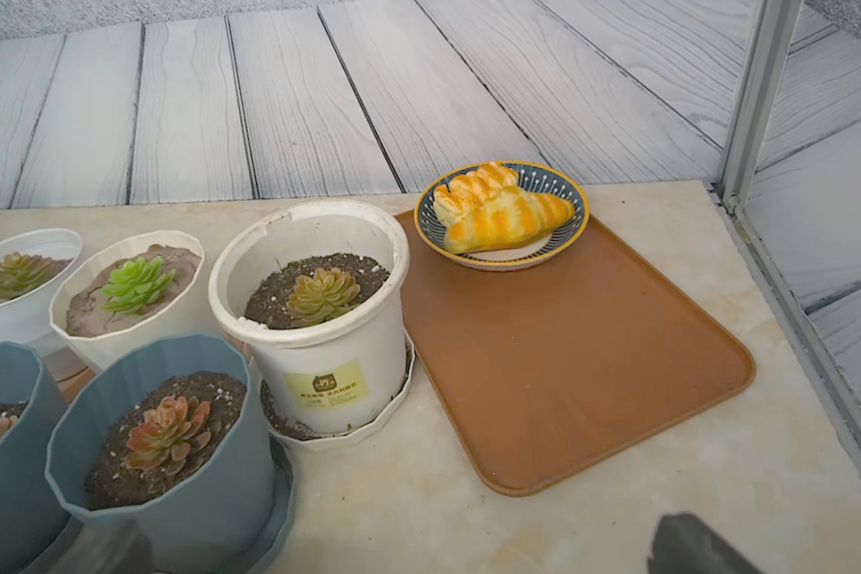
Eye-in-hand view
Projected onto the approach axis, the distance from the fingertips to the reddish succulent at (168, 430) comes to 20 centimetres.
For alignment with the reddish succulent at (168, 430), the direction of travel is left.
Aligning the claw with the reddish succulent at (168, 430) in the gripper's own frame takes 17 centimetres left and 19 centimetres down.
